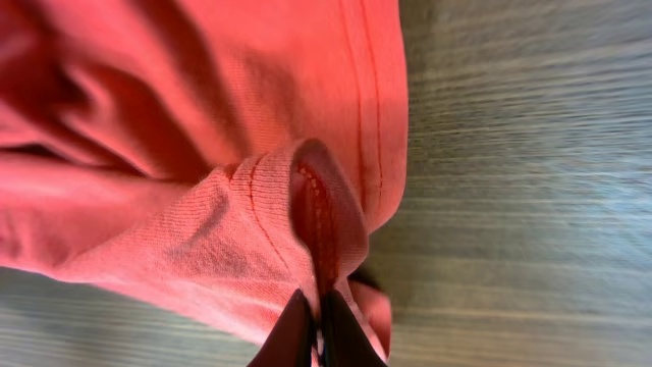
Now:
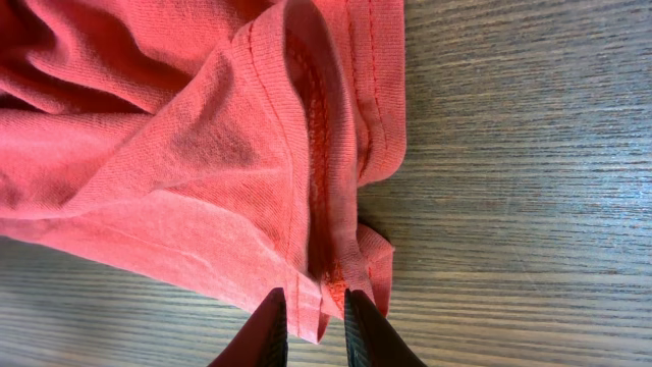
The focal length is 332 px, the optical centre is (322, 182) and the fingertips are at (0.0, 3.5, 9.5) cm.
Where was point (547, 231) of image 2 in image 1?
[533, 275]
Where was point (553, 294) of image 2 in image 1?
[540, 330]
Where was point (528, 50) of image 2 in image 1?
[509, 124]
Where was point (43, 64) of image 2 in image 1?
[78, 121]
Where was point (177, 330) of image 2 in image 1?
[186, 356]
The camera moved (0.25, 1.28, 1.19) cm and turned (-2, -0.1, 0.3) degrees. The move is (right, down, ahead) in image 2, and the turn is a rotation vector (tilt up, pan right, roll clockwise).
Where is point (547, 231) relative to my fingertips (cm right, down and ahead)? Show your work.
Same point in image 1: (533, 275)
Lens distortion: small
Without the rotation = (533, 275) rotated by (2, 0.1, -0.3) degrees = (532, 262)
Parallax in y = 262 - 231 = 31 px
Pixels from centre = 262 - 182 = 80 px
Depth = (focal length * move down - pixels from centre * move ahead) / parallax = (332 * 1.28 - 80 * 1.19) / 31 = (424.96 - 95.2) / 31 = 329.76 / 31 = 10.6 cm
Right of the camera = (x - centre x) * depth / focal length = (547 - 322) * 10.6 / 332 = 7.2 cm
Down from the camera = (y - centre y) * depth / focal length = (231 - 182) * 10.6 / 332 = 1.6 cm
From the fingertips = (right, down, depth) - fingertips = (7.2, 1.6, 10.6) - (0.0, 3.5, 9.5) = (7.2, -1.9, 1.1) cm
Between the fingers? no
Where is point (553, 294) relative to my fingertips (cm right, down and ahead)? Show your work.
Same point in image 1: (540, 330)
Lens distortion: small
Without the rotation = (540, 330) rotated by (2, 0.1, -0.3) degrees = (538, 315)
Parallax in y = 315 - 294 = 21 px
Pixels from centre = 315 - 182 = 133 px
Depth = (focal length * move down - pixels from centre * move ahead) / parallax = (332 * 1.28 - 133 * 1.19) / 21 = (424.96 - 158.27) / 21 = 266.69 / 21 = 12.7 cm
Right of the camera ~ 9.0 cm
Down from the camera ~ 4.3 cm
From the fingertips = (right, down, depth) - fingertips = (9.0, 4.3, 12.7) - (0.0, 3.5, 9.5) = (9.0, 0.8, 3.2) cm
Between the fingers? no
